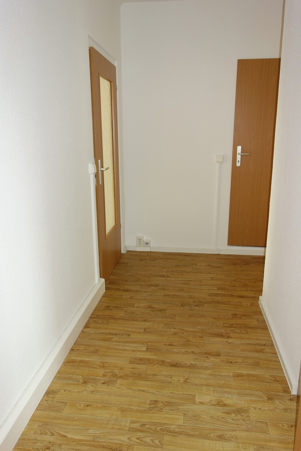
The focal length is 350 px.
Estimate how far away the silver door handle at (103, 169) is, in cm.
304.3
